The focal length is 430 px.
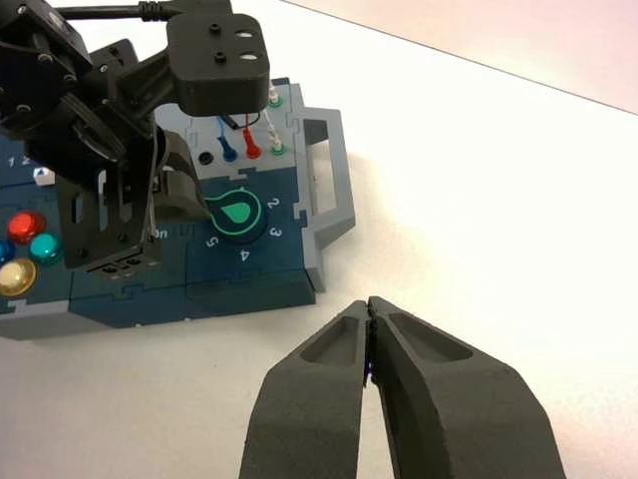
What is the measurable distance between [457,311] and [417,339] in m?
0.328

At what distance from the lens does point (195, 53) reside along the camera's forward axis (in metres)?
0.202

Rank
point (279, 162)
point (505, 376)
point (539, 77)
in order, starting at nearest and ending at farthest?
1. point (505, 376)
2. point (279, 162)
3. point (539, 77)

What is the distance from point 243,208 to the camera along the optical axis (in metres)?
0.353

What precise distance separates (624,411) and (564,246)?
15.7 cm

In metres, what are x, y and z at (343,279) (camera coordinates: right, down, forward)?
(0.026, 0.041, 0.431)

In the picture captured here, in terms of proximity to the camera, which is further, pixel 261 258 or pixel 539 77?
pixel 539 77

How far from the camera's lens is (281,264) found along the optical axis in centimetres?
35.2

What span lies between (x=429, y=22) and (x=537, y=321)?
40.4 centimetres

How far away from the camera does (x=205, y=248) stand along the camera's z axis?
1.201 ft

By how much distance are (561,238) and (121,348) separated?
460mm

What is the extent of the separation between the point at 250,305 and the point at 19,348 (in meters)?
0.253

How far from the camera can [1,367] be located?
43.8 cm

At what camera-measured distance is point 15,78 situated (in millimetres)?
182

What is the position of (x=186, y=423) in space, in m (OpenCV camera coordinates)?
(-0.122, 0.171, 0.396)

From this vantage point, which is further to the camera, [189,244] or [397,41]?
[397,41]

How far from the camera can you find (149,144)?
0.788 feet

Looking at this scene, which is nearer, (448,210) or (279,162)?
(279,162)

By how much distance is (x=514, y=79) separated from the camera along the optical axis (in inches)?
19.83

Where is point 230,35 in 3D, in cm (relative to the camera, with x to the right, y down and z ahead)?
(-4.3, -9.9, 20.8)

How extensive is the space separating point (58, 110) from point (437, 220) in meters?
0.349

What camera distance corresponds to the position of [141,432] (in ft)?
1.306

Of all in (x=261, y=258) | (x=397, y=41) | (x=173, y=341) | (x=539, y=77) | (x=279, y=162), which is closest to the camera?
(x=261, y=258)
